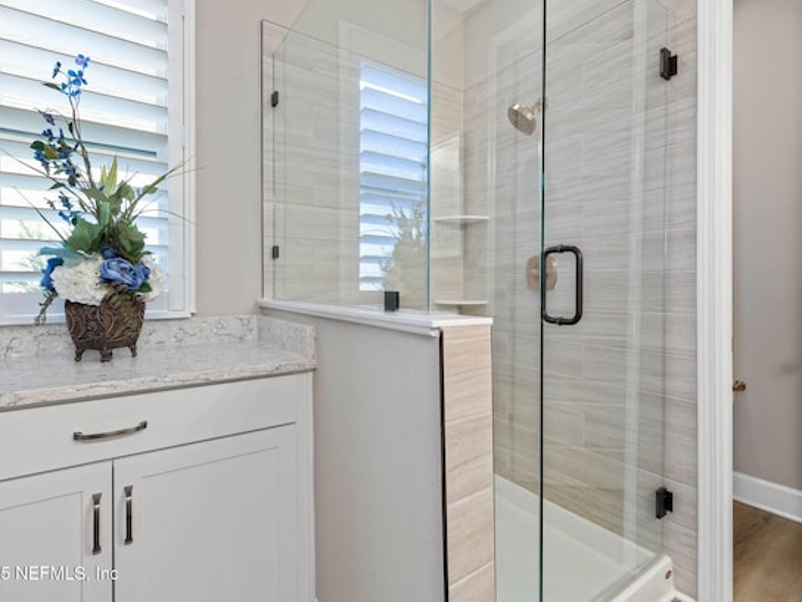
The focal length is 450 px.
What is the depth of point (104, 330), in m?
1.370
